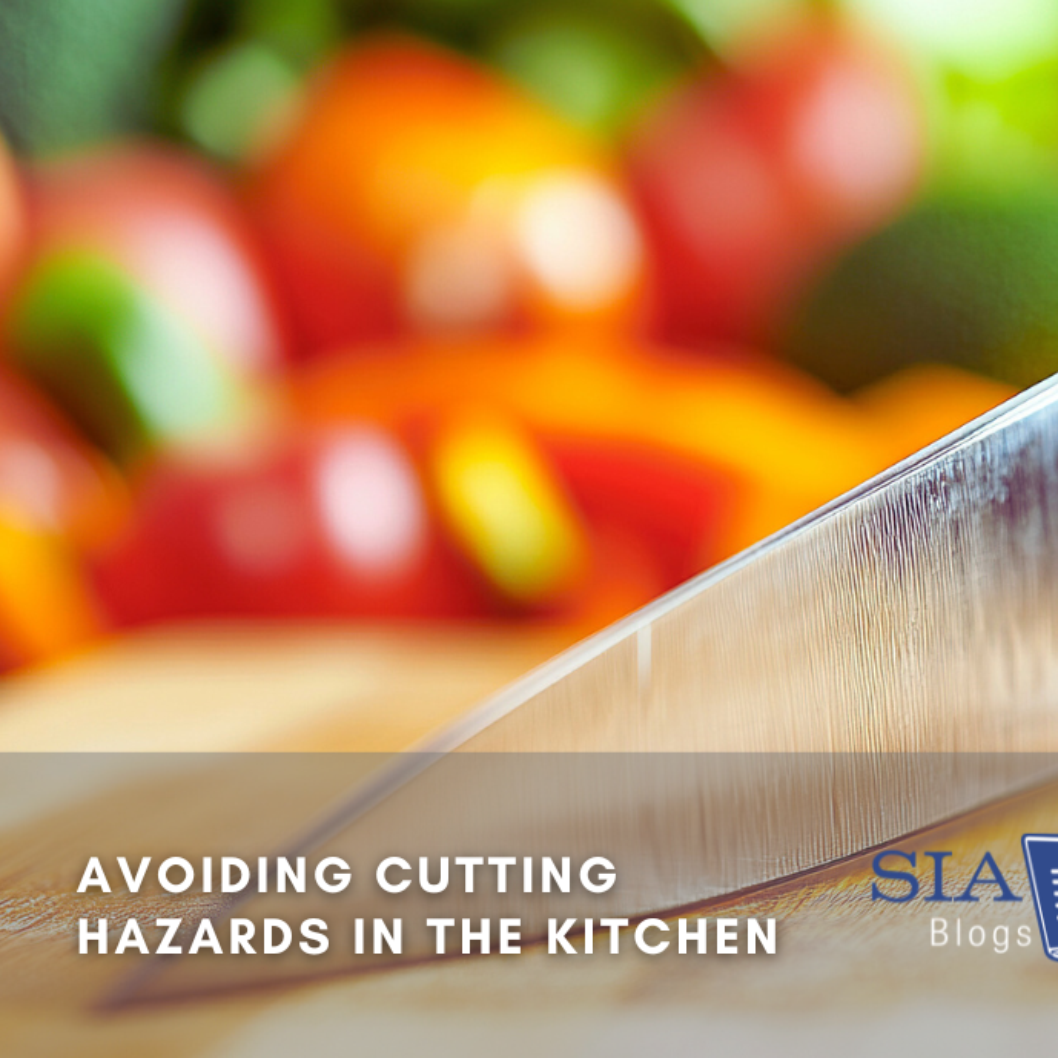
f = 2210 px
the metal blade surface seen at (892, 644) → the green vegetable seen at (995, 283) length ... 20.2 cm
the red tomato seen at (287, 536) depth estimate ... 37.4 cm
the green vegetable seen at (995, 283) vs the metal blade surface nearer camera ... the metal blade surface
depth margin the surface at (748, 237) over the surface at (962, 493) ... 26.5 cm
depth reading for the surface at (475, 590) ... 38.7 cm
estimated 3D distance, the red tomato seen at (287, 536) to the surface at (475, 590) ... 3.5 cm
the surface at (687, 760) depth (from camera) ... 24.5 cm
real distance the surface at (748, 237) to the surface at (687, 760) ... 28.8 cm
